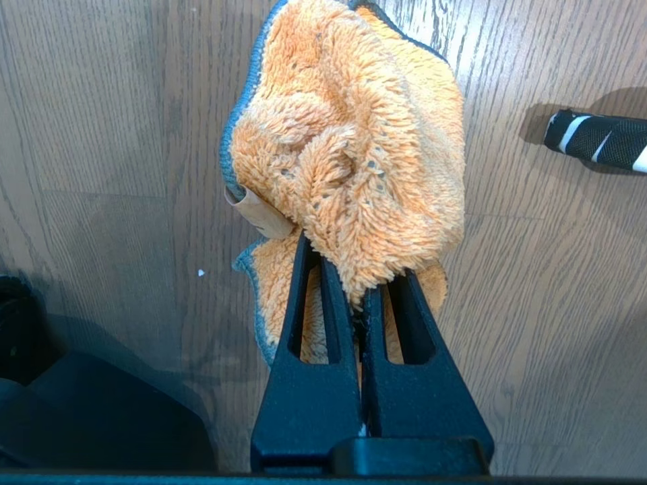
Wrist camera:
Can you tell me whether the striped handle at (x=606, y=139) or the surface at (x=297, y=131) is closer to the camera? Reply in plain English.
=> the surface at (x=297, y=131)
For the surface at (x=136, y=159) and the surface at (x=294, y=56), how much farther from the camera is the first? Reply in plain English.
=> I'd say 28.0 centimeters.
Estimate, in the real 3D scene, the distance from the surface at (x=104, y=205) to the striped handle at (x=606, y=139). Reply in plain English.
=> Roughly 44.1 centimeters.
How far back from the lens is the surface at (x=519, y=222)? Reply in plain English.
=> 43.6 centimeters or so.
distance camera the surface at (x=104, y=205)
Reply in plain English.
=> Depth: 42.9 centimeters.
